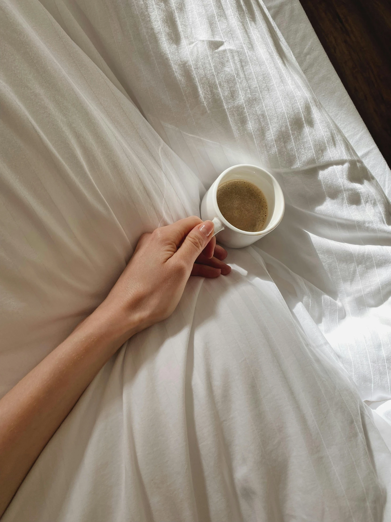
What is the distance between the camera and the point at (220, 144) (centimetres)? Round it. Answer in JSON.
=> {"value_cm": 40}
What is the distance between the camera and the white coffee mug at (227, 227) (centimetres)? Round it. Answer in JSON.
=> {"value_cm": 37}
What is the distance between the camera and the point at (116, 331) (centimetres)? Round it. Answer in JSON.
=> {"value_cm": 33}
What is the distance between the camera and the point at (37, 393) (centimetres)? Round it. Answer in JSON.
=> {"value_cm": 30}
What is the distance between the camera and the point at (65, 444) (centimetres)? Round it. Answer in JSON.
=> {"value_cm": 30}
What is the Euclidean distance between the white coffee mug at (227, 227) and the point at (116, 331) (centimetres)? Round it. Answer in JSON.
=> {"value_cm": 14}
